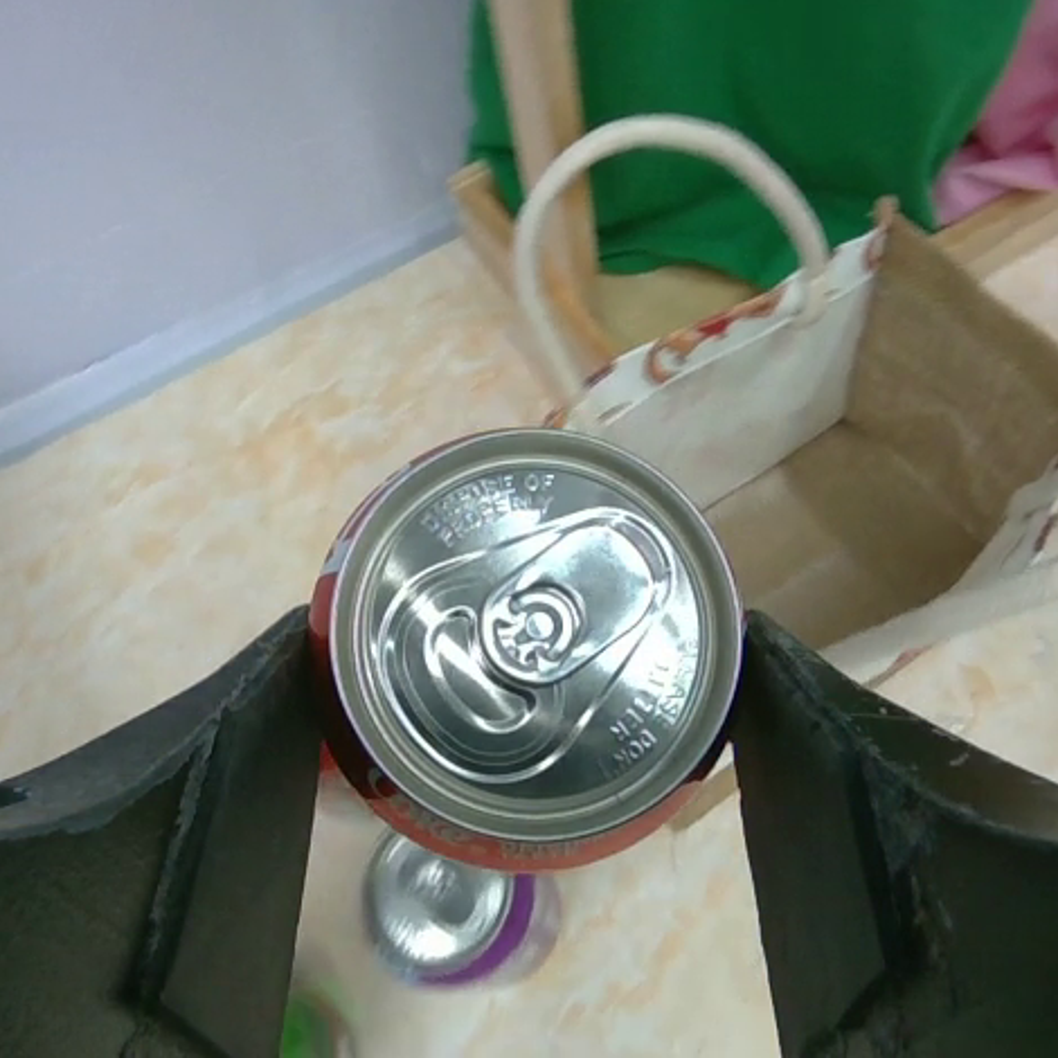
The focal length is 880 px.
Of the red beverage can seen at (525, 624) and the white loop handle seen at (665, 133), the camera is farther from the white loop handle.
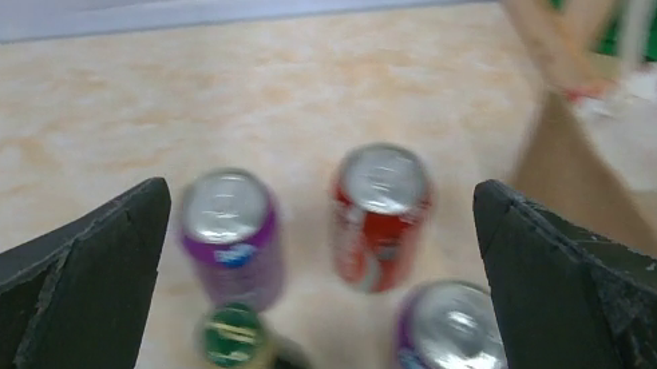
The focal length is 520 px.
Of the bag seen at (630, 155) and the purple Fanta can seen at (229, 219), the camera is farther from the bag.
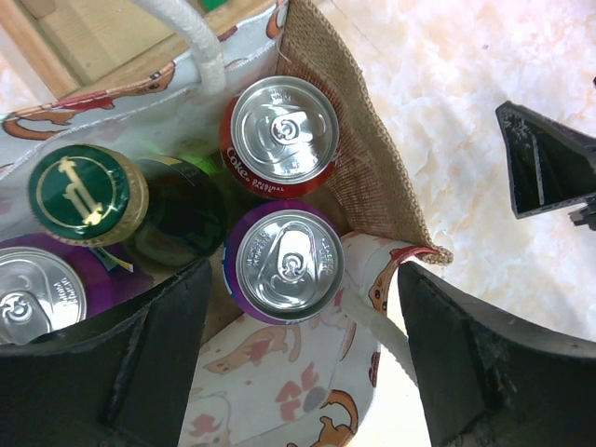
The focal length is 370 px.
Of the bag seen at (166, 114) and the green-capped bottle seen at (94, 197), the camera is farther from the bag.
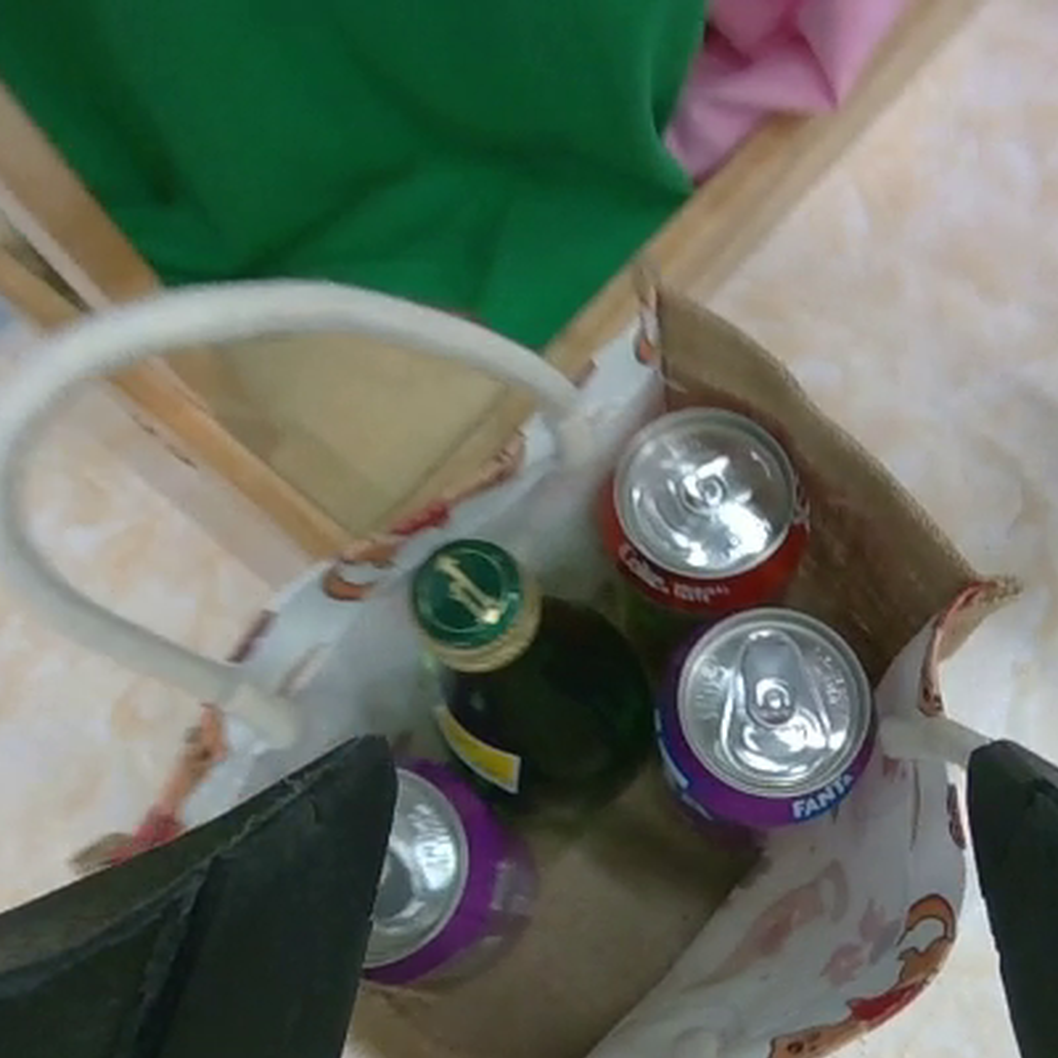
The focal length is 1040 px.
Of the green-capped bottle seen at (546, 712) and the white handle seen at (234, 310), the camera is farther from the green-capped bottle.
